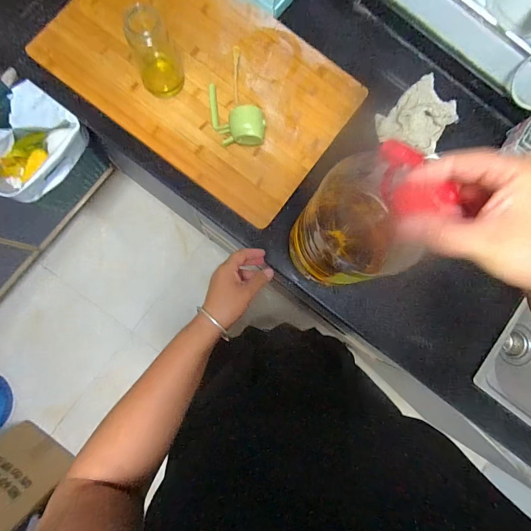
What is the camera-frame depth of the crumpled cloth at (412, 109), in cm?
64.7
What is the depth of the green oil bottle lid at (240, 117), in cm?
58.2
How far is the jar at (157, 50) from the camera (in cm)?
54.5
